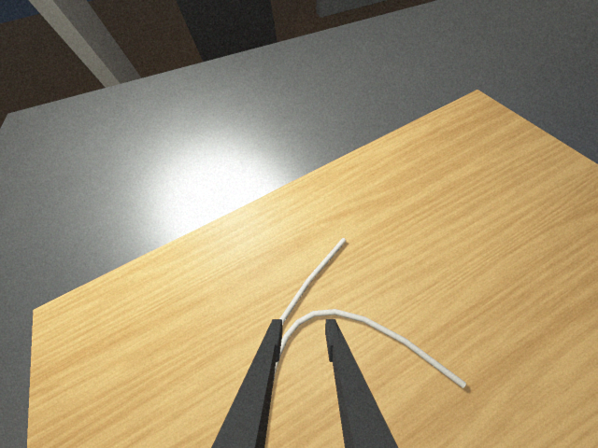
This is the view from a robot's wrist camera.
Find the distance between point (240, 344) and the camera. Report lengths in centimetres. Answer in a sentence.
From where the picture was taken, point (240, 344) is about 22.7 centimetres away.
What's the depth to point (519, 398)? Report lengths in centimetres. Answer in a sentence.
From where the picture was taken, point (519, 398) is about 18.8 centimetres away.
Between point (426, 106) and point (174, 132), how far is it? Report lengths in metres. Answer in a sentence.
The distance from point (174, 132) to point (426, 106) is 0.413 metres.
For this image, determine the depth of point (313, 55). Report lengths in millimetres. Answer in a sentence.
From where the picture was taken, point (313, 55) is about 444 millimetres away.
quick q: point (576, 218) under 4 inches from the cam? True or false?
false
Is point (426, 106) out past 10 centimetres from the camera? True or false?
true
